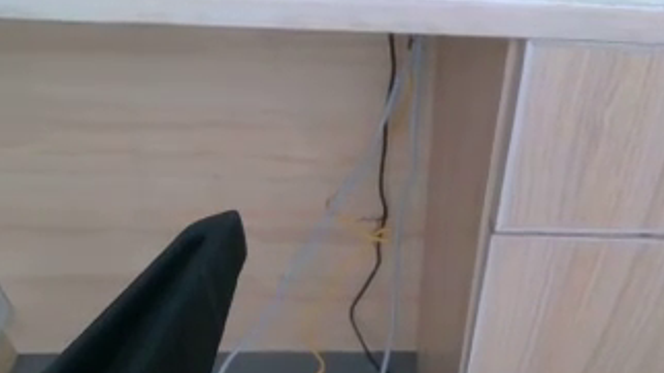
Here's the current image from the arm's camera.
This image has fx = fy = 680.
Guess how far the spot at x=64, y=13 is from the lens. Answer in a sentence.
The image puts the spot at x=64, y=13 at a depth of 35.2 centimetres.

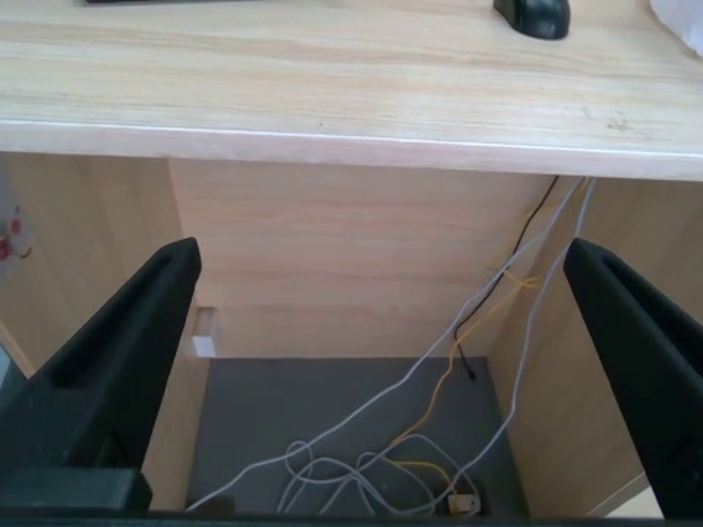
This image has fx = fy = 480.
Guess how far the spot at x=330, y=128 is from the lens. Answer in a sentence.
The image puts the spot at x=330, y=128 at a depth of 27.8 centimetres.

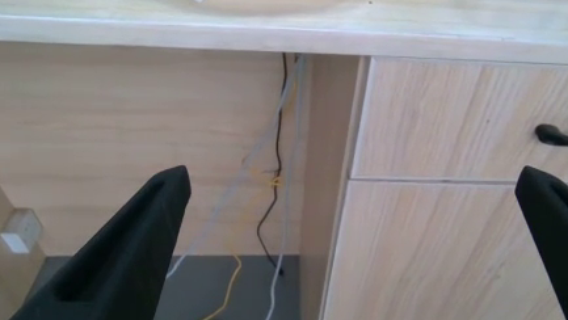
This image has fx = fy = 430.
Guess how far the spot at x=238, y=224 is from the lens. Answer in a sentence.
The image puts the spot at x=238, y=224 at a depth of 123.0 centimetres.

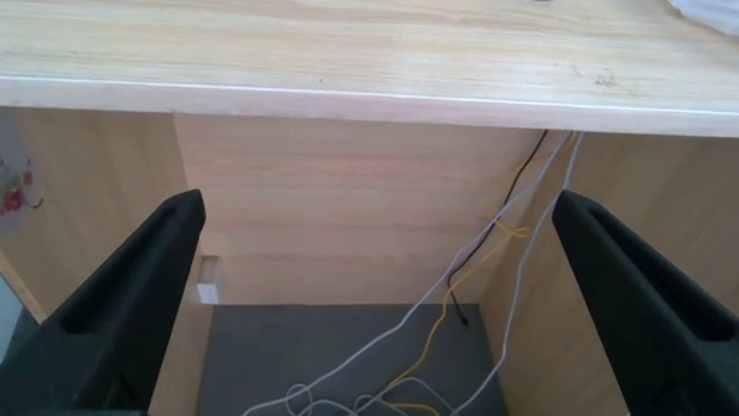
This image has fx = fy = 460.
Guess how far the spot at x=372, y=215 is from the lens. Answer in a sentence.
The image puts the spot at x=372, y=215 at a depth of 105.3 centimetres.

